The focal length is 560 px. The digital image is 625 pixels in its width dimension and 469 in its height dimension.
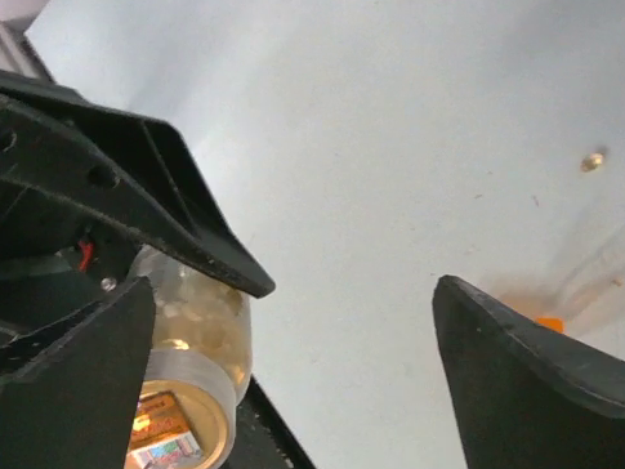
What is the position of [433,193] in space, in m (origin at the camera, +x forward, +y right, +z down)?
(0.402, 0.087, -0.029)

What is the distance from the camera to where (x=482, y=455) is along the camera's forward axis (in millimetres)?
109

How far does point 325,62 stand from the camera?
458 mm

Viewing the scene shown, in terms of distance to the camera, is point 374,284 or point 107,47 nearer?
point 374,284

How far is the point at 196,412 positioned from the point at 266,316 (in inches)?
11.60

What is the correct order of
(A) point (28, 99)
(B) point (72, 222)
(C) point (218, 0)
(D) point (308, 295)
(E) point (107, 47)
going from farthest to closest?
1. (E) point (107, 47)
2. (C) point (218, 0)
3. (D) point (308, 295)
4. (B) point (72, 222)
5. (A) point (28, 99)

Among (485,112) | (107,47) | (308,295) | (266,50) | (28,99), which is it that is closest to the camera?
(28,99)

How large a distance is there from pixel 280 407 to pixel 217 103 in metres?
0.269

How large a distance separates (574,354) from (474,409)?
0.028 m

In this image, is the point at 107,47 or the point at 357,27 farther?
the point at 107,47

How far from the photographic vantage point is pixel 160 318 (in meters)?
0.169

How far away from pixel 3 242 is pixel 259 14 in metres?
0.367

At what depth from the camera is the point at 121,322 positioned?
117mm

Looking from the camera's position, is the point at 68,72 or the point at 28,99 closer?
the point at 28,99

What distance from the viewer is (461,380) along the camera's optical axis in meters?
0.120

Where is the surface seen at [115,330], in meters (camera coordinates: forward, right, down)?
(0.112, -0.040, 0.019)

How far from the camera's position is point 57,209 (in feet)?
0.675

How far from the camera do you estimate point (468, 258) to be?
38.5 centimetres

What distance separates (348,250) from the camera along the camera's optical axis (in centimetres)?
42.4

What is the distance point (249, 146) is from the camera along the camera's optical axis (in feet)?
1.565

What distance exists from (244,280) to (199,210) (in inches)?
1.31

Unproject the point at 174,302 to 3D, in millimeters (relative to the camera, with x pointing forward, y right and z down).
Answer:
(175, -44, 21)

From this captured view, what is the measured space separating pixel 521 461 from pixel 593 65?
0.352 metres
